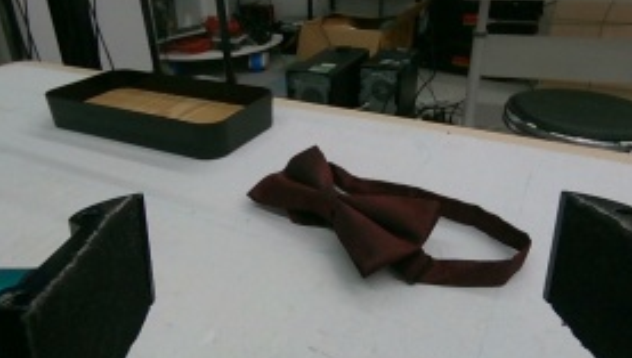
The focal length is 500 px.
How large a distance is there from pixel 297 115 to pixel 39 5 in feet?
5.15

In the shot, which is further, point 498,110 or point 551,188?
point 498,110

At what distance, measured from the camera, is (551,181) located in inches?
13.53

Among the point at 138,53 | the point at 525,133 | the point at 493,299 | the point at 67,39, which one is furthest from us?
the point at 138,53

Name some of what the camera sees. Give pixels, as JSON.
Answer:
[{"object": "bow tie", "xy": [361, 217]}]

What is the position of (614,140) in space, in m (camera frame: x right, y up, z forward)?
(0.581, 0.075, 0.989)

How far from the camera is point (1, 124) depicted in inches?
18.12

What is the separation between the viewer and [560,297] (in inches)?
3.92

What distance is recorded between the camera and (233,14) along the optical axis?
11.412 ft

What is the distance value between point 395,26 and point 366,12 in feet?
2.54

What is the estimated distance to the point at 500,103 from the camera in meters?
2.45

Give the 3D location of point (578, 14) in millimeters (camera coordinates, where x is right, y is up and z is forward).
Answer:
(1143, 716, 2234)

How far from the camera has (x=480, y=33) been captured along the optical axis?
68.31 inches

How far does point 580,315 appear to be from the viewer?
0.306 ft

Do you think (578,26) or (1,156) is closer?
(1,156)

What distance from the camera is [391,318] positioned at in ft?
0.74

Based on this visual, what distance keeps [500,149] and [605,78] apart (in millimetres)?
1633

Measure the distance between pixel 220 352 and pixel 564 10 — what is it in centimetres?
247.6
